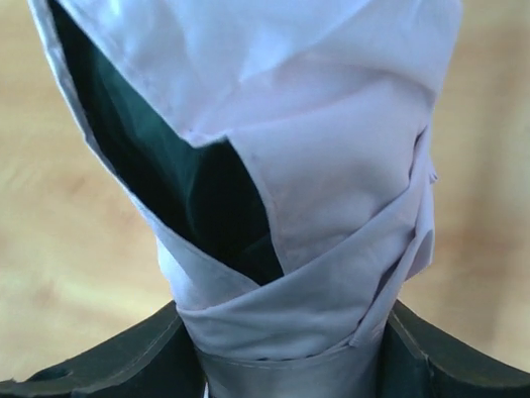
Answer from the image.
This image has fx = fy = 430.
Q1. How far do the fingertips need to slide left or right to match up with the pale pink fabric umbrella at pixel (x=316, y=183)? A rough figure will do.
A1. Right 0.01 meters

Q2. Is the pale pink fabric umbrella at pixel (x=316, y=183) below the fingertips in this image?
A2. No

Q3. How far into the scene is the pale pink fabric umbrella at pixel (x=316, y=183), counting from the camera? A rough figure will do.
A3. 0.08 meters

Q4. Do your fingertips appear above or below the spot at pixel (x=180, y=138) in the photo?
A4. Below

